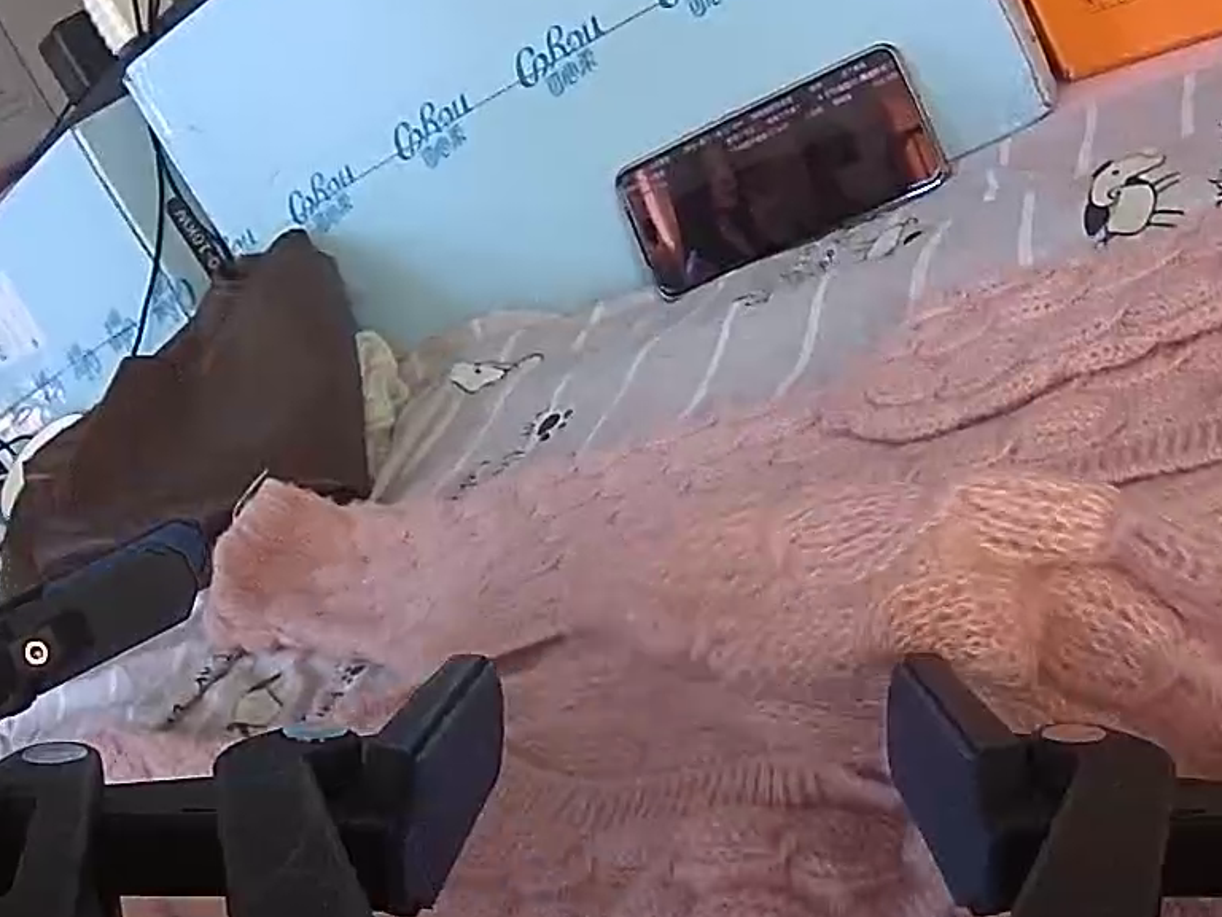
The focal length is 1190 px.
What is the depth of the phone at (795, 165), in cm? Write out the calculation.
Actual size ≈ 15.8 cm
Opposite edges: (636, 238), (922, 108)
Size in the image = √((922 - 636)² + (238 - 108)²) = 314 px
Distance = focal length · actual size / size in the image = 1190 · 15.8 / 314 = 59.9 cm
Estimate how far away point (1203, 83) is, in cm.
45.6
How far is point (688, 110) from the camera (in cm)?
58.3
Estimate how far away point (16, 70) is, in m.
2.502
